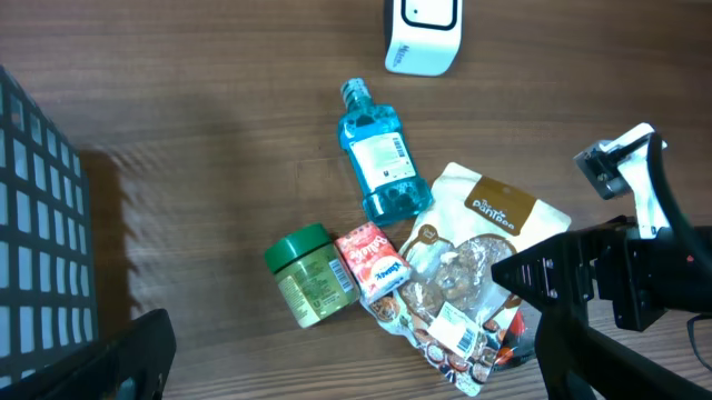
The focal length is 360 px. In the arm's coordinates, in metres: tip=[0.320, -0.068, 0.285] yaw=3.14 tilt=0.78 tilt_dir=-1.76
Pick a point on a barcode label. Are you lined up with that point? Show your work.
Barcode label: at (335, 262)
Where the gripper would land if it went straight down: (306, 318)
Offset right in the picture ≈ 0.024 m
Offset up in the picture ≈ 0.050 m
Picture right, in the arm's axes = (cos(yaw), sin(yaw)) = (cos(3.14), sin(3.14)) = (-1.000, 0.002)
Picture up, in the arm's axes = (-sin(yaw), cos(yaw)) = (-0.002, -1.000)
Move = offset right * picture right + offset up * picture up = 0.024 * (-1.000, 0.002) + 0.050 * (-0.002, -1.000) = (-0.024, -0.050) m
New position = tip + move = (0.320, -0.068) + (-0.024, -0.050) = (0.296, -0.118) m
Length of the move = sqrt((-0.024)^2 + (-0.050)^2) = 0.055 m
Lined up (within 0.02 m)? 0.055 >= 0.02, so no
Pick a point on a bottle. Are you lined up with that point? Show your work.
Bottle: at (394, 188)
Where the gripper would land if it went straight down: (306, 318)
Offset right in the picture ≈ 0.090 m
Offset up in the picture ≈ 0.137 m
Picture right, in the arm's axes = (cos(yaw), sin(yaw)) = (cos(3.14), sin(3.14)) = (-1.000, 0.002)
Picture up, in the arm's axes = (-sin(yaw), cos(yaw)) = (-0.002, -1.000)
Move = offset right * picture right + offset up * picture up = 0.090 * (-1.000, 0.002) + 0.137 * (-0.002, -1.000) = (-0.090, -0.137) m
New position = tip + move = (0.320, -0.068) + (-0.090, -0.137) = (0.230, -0.205) m
Length of the move = sqrt((-0.090)^2 + (-0.137)^2) = 0.164 m
Lined up (within 0.02 m)? 0.164 >= 0.02, so no
